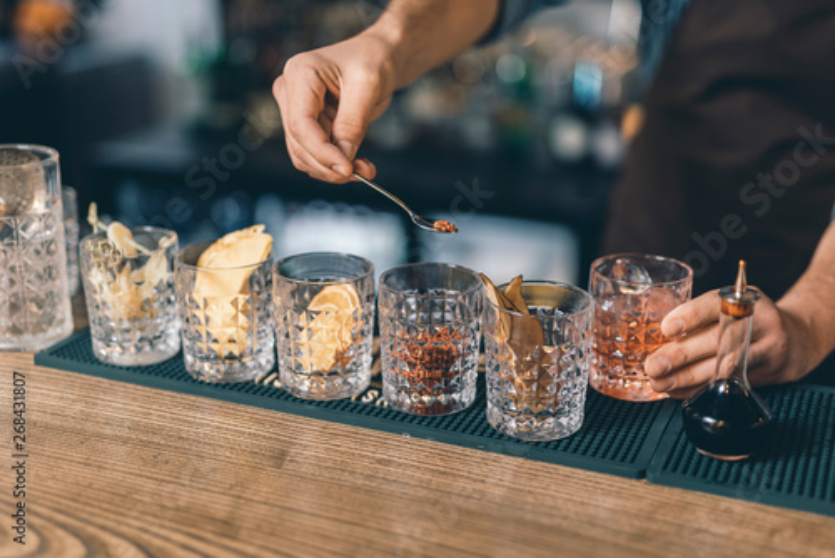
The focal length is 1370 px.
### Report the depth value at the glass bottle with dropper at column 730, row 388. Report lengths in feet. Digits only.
3.6

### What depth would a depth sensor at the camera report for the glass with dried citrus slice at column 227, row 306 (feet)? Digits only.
4.0

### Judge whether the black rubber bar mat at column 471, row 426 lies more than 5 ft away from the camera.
no

